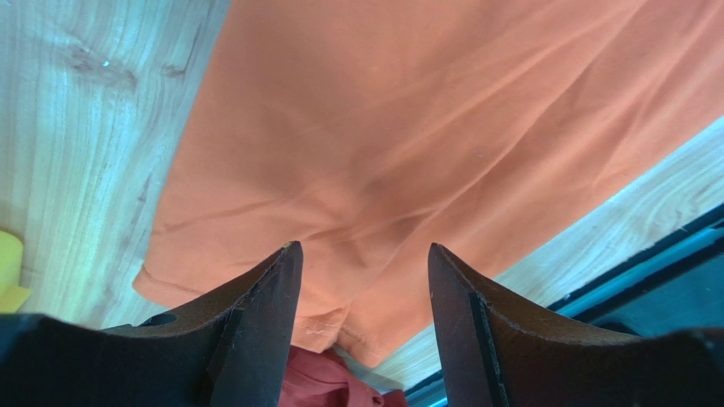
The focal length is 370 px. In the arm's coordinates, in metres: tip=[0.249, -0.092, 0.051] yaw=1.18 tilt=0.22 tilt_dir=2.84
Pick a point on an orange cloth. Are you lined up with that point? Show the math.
Orange cloth: pixel (408, 123)
Where the gripper would land: (368, 188)
Gap right in the picture ~ 0.017 m
Gap up in the picture ~ 0.036 m
Picture right, in the arm's axes = (cos(yaw), sin(yaw)) = (cos(1.18), sin(1.18)) = (0.381, 0.925)
Picture up, in the arm's axes = (-sin(yaw), cos(yaw)) = (-0.925, 0.381)
Move = gap right * picture right + gap up * picture up = 0.017 * (0.381, 0.925) + 0.036 * (-0.925, 0.381) = (-0.027, 0.029) m
New position = tip + move = (0.249, -0.092) + (-0.027, 0.029) = (0.222, -0.063) m
Length of the move = sqrt((-0.027)**2 + 0.029**2) = 0.040 m
Lined up (within 0.02 m)? 0.040 >= 0.02, so no
